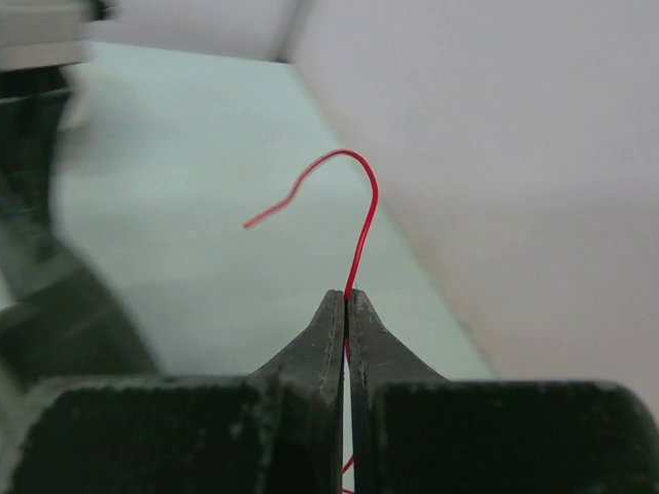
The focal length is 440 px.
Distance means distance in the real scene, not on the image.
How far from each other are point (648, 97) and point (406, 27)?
0.368 metres

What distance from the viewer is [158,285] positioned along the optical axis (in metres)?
0.497

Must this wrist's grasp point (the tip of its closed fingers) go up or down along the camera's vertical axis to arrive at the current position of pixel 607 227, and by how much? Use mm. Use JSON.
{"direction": "up", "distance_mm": 40}

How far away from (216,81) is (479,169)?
468 millimetres

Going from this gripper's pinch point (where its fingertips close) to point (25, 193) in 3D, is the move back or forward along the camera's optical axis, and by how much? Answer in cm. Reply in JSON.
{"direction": "forward", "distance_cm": 11.0}

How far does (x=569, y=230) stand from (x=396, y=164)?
30.0 cm

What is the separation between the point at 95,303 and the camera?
268mm

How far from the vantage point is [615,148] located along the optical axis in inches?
19.06

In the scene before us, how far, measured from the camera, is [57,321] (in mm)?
263

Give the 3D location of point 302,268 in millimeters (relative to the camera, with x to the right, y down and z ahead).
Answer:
(-36, 29, 599)

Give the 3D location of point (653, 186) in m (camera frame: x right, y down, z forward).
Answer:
(0.350, -0.065, 0.460)

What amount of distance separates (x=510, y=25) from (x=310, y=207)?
14.41 inches

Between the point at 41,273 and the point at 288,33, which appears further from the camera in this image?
the point at 288,33

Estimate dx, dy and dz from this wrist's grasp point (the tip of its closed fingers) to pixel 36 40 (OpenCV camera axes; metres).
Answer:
(-0.121, -0.099, 0.029)

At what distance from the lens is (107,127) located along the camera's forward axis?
0.606 metres

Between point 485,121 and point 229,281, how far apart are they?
15.92 inches

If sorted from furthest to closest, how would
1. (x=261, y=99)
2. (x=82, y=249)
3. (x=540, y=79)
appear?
(x=261, y=99)
(x=540, y=79)
(x=82, y=249)

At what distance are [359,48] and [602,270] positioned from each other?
1.730ft

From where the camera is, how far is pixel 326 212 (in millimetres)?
689

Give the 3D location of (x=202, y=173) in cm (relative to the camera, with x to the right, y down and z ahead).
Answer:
(-17.7, -10.3, 62.8)

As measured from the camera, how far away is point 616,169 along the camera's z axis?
0.486 metres

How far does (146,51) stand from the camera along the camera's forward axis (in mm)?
742

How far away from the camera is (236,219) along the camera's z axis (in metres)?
0.604

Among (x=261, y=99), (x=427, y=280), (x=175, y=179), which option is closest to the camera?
(x=175, y=179)

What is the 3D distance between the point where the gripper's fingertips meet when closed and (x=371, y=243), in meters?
0.546

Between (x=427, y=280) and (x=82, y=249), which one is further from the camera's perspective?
(x=427, y=280)

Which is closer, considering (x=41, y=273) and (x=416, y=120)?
(x=41, y=273)
